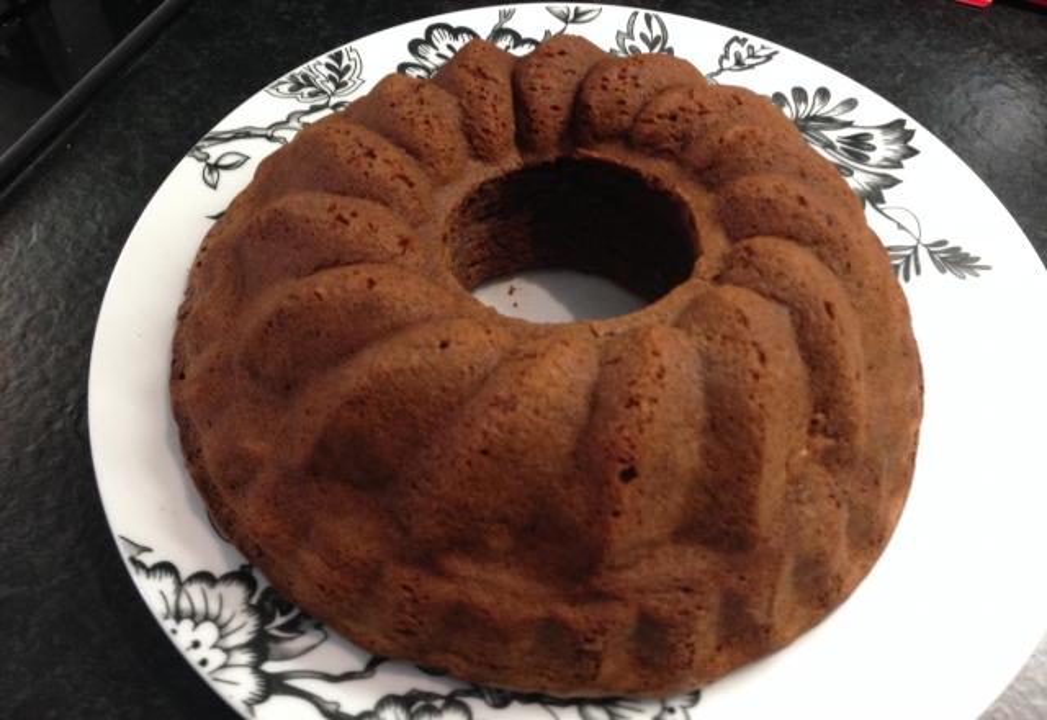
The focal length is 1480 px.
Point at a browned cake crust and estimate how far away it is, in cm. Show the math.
Position in the image: (550, 423)
Endpoints: (177, 331), (916, 423)
Apparent span = √((916 − 177)² + (423 − 331)²) = 745 px
Actual span ≈ 21.3 cm
Depth = focal length × actual span / apparent span = 1480 × 21.3 / 745 = 42.3 cm
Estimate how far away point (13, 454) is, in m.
0.532
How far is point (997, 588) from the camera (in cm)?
44.7
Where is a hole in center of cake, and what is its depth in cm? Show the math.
Position in the image: (571, 241)
Endpoints: (447, 244), (696, 234)
Apparent span = √((696 − 447)² + (244 − 234)²) = 249 px
Actual span ≈ 8.3 cm
Depth = focal length × actual span / apparent span = 1480 × 8.3 / 249 = 49.3 cm
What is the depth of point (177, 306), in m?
0.497
